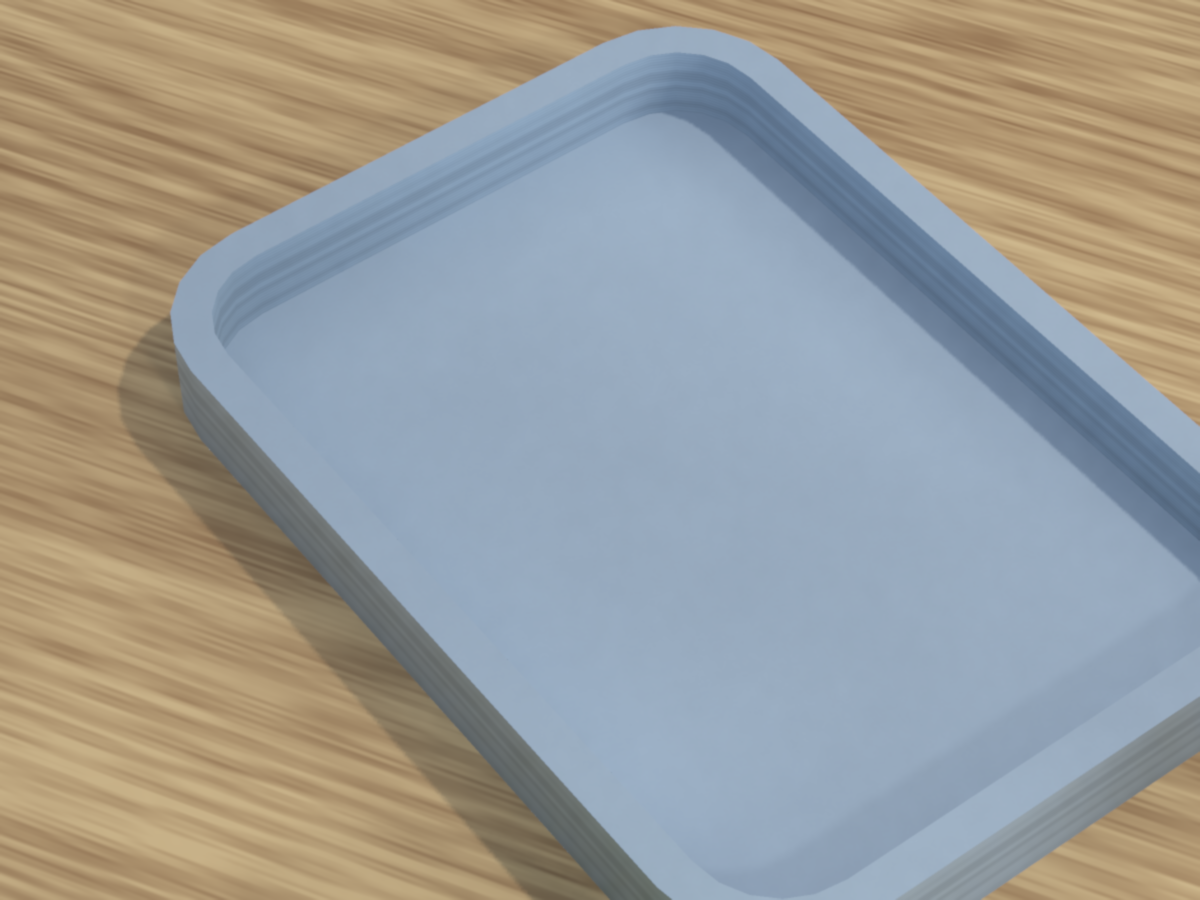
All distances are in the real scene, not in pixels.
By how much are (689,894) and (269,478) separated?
4.49 inches

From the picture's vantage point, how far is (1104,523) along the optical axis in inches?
22.88

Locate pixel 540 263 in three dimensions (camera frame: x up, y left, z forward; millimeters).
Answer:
(35, 11, 622)

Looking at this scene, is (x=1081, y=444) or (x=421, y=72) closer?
(x=1081, y=444)

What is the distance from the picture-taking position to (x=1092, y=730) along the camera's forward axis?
53.3 cm

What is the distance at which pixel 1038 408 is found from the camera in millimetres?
598

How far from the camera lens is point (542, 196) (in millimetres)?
633

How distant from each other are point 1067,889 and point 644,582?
0.091m

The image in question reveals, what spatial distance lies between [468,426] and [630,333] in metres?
0.037

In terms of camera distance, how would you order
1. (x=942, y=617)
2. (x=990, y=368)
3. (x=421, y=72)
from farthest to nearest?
(x=421, y=72), (x=990, y=368), (x=942, y=617)

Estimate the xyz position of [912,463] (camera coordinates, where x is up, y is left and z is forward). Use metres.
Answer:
(-0.002, -0.056, 0.590)

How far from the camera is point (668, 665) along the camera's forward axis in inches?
22.08

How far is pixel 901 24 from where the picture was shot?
66.9 centimetres

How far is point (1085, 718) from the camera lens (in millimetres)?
554

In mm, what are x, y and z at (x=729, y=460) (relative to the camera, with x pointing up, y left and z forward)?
(-2, -23, 590)

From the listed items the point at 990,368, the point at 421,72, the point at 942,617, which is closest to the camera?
the point at 942,617

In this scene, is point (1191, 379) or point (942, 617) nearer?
point (942, 617)

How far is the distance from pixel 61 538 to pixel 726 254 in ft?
0.444

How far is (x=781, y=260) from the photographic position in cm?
62.2

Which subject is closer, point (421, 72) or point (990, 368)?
point (990, 368)

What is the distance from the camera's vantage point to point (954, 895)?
0.526 meters

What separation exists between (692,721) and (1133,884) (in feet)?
0.252

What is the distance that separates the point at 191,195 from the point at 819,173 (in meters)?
0.120
